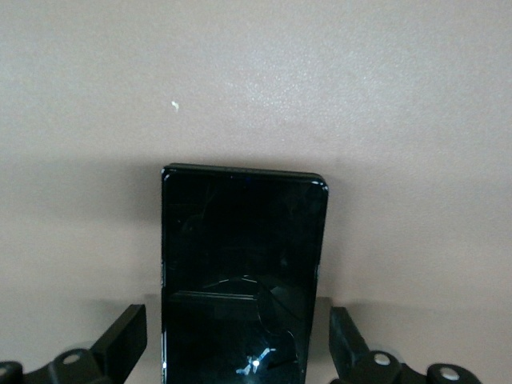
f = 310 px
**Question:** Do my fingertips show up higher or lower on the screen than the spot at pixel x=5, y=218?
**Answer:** Lower.

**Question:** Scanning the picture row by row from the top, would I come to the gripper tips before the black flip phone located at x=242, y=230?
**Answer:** No.

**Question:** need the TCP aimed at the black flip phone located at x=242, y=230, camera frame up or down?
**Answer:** Up.

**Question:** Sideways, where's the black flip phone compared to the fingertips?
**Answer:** Right: 0.004 m.

